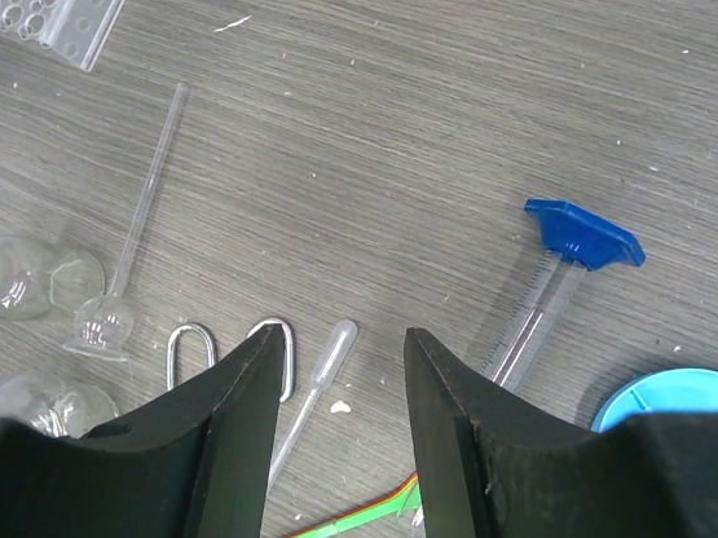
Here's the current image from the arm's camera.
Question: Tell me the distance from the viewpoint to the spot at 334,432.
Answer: Roughly 27.2 cm from the viewpoint.

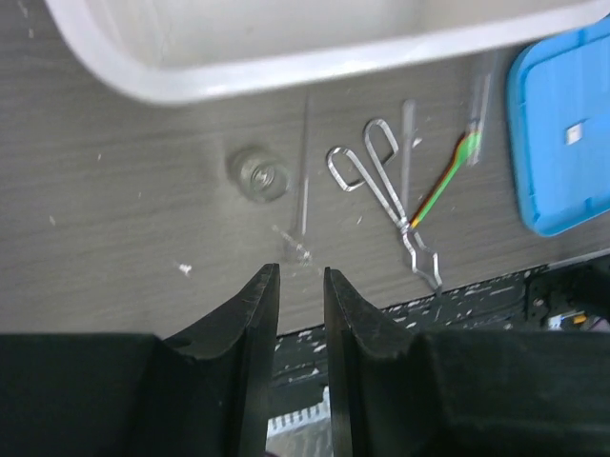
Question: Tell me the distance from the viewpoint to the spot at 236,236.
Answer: Roughly 37.8 cm from the viewpoint.

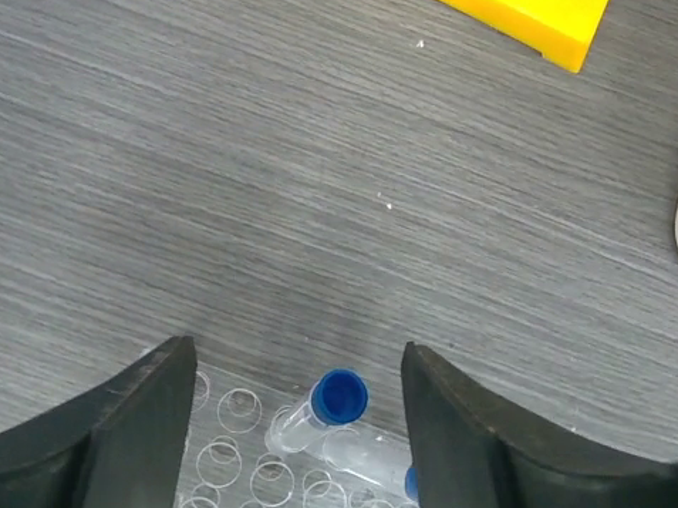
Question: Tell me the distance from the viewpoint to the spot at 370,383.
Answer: Roughly 22.2 cm from the viewpoint.

